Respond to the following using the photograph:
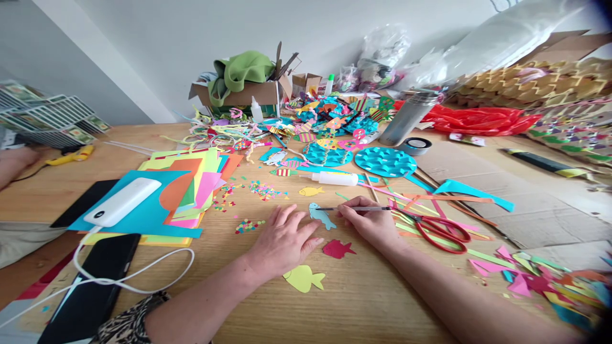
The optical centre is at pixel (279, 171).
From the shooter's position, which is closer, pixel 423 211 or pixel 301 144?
pixel 423 211

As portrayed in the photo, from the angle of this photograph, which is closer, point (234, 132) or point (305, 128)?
point (305, 128)

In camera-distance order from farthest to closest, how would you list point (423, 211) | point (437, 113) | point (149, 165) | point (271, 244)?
point (437, 113), point (149, 165), point (423, 211), point (271, 244)

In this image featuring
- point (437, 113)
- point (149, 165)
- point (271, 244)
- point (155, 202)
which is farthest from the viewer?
point (437, 113)

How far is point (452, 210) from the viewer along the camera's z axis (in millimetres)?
311

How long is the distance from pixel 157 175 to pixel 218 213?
25.0cm

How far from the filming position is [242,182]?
0.403 meters

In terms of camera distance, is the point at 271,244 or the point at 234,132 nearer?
the point at 271,244

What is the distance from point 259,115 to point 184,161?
36.8 cm

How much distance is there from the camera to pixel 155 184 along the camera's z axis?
1.274 ft

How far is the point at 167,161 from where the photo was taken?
1.546ft

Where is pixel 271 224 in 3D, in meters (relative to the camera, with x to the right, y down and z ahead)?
(-0.015, 0.132, 0.279)

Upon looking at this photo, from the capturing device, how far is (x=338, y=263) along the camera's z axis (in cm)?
25.3

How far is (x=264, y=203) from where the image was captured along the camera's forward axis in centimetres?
35.0

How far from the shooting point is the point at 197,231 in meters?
0.307

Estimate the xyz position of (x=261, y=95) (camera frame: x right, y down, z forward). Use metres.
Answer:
(-0.067, -0.376, 0.556)

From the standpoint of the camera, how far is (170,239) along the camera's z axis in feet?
0.981

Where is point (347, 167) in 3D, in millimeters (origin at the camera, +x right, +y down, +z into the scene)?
(189, -13, 415)

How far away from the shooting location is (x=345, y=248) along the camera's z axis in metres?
0.269

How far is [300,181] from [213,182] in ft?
0.757

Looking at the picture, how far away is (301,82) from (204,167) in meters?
0.715

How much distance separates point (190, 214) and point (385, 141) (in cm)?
61.1

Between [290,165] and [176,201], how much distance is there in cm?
31.4
